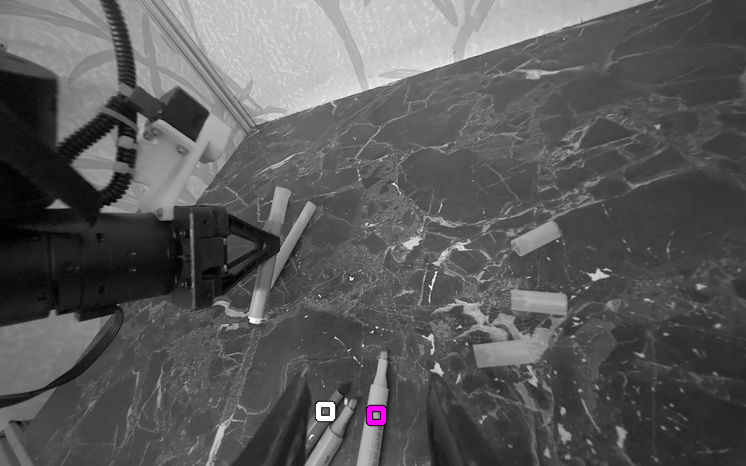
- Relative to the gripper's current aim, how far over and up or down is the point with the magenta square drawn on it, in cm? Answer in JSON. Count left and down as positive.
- {"left_cm": -0.8, "down_cm": 11.7}
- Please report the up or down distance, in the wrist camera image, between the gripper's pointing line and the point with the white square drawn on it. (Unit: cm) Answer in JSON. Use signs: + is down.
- {"down_cm": 13.3}
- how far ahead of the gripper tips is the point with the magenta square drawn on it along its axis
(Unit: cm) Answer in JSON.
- {"estimate_cm": 5.9}
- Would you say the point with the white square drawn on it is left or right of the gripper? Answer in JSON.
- {"estimate": "left"}
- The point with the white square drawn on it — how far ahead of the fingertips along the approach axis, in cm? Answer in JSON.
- {"estimate_cm": 7.1}
